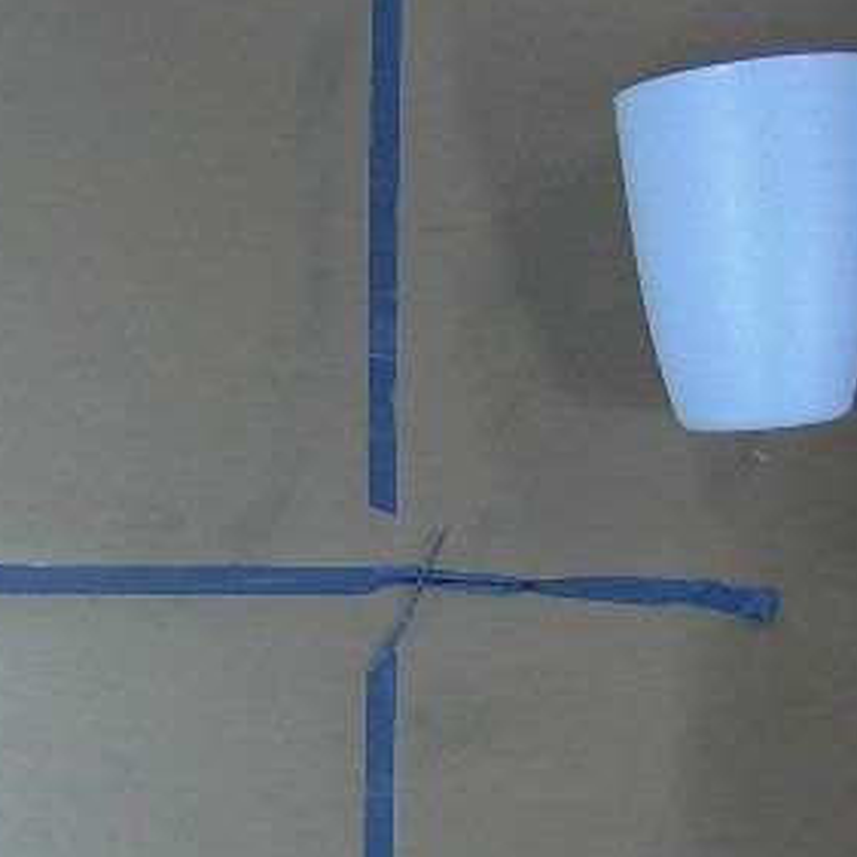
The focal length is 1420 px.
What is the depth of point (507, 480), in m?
0.484
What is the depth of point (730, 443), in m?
0.484
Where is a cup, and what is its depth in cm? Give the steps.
Position in the image: (748, 154)
Endpoints: (745, 60), (765, 428)
Size in the image = sqrt((765 - 745)^2 + (428 - 60)^2) = 369 px
Physical size: about 10.7 cm
Depth = focal length * physical size / size in the image = 1420 * 10.7 / 369 = 41.2 cm
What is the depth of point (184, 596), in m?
0.485
